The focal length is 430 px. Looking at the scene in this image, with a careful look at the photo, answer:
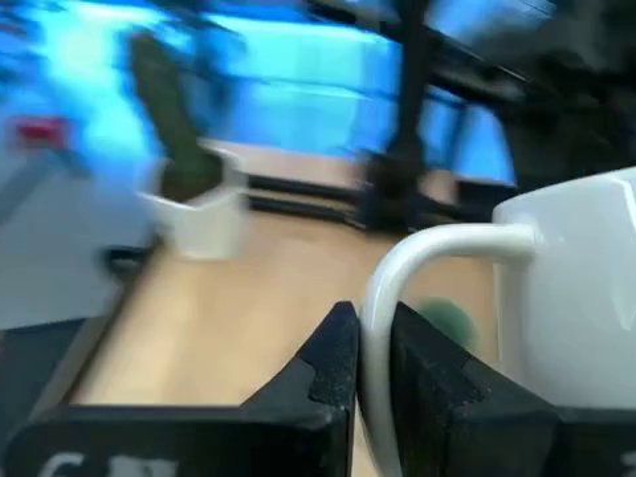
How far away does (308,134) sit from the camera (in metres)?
2.515

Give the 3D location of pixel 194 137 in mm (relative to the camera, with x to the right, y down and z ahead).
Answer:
(-159, -130, 554)

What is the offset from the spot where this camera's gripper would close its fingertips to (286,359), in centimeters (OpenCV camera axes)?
(-5.6, 14.9, 49.0)

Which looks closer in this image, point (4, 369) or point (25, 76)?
point (4, 369)

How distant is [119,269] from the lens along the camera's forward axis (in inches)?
27.33

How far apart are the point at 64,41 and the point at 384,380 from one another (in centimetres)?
322.6

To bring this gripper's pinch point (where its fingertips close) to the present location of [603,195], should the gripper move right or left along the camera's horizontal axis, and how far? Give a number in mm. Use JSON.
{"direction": "right", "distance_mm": 49}

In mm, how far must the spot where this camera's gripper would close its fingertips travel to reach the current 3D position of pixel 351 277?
590

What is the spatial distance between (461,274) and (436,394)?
0.679m

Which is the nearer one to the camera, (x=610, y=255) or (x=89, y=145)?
(x=610, y=255)

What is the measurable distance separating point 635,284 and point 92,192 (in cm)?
247.8

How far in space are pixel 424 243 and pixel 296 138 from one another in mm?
2505

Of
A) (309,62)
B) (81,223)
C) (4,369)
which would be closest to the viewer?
(4,369)

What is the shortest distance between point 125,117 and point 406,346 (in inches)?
117.21

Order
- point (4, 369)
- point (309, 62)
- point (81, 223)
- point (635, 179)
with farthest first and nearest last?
point (309, 62), point (81, 223), point (4, 369), point (635, 179)

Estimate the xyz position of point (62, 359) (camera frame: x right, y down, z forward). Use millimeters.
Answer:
(-366, 174, 617)

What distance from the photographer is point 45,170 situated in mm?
2331

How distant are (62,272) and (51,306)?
17.8cm

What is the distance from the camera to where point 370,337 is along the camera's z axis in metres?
0.092

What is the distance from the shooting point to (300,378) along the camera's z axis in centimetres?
6.6

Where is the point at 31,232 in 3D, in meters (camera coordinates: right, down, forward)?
(-1.348, -0.028, 2.028)

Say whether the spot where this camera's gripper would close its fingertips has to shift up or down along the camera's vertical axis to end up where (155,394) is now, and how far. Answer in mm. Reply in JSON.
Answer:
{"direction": "down", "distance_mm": 185}

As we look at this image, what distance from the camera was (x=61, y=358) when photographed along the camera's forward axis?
61.9 cm

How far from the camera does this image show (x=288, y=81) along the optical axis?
250.4 centimetres

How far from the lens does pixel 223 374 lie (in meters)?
0.584

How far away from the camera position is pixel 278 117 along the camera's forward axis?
2.501 m

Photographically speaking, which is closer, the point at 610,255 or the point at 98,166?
the point at 610,255
